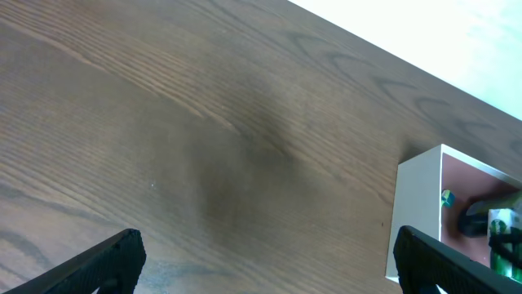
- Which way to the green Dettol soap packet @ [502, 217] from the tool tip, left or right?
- right
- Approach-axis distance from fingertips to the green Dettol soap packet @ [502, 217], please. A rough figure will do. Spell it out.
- nineteen centimetres
